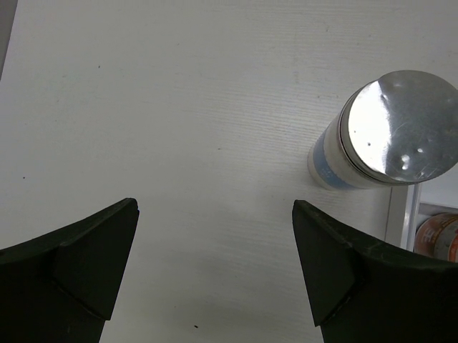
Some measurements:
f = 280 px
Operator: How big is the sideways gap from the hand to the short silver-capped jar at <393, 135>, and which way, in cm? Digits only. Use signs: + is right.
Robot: 8.9
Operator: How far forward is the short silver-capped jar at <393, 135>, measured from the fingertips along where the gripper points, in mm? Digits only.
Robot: 21
